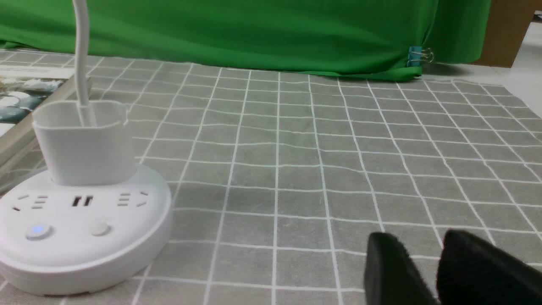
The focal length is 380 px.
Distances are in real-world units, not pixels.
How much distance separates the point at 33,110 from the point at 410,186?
40.3cm

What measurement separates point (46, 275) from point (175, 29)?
1.549 ft

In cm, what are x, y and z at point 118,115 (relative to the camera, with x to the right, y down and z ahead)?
(-13.3, -3.7, 32.1)

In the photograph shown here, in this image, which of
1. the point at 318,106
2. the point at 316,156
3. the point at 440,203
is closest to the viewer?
the point at 440,203

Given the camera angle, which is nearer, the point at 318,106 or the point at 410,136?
the point at 410,136

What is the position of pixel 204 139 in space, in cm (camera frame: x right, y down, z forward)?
(-8.7, -2.4, 45.4)

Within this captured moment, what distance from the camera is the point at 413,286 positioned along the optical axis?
0.084 metres

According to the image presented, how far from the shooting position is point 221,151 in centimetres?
43.6

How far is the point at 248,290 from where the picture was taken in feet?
0.938

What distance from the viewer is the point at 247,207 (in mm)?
361

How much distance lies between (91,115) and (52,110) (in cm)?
2.9

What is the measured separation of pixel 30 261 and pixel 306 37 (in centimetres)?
49.9

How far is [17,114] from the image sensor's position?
39.4 centimetres

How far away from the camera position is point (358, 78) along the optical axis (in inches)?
25.25

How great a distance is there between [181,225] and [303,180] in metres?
0.133

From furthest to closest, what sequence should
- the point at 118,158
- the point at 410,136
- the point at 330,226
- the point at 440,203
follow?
1. the point at 410,136
2. the point at 440,203
3. the point at 330,226
4. the point at 118,158

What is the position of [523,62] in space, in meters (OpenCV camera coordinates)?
(0.485, -0.192, 0.765)

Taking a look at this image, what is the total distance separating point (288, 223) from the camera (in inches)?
13.68

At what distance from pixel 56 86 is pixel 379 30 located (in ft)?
1.536

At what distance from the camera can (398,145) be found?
47.3 centimetres

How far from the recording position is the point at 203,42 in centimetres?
63.9

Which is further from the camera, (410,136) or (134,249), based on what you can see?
(410,136)
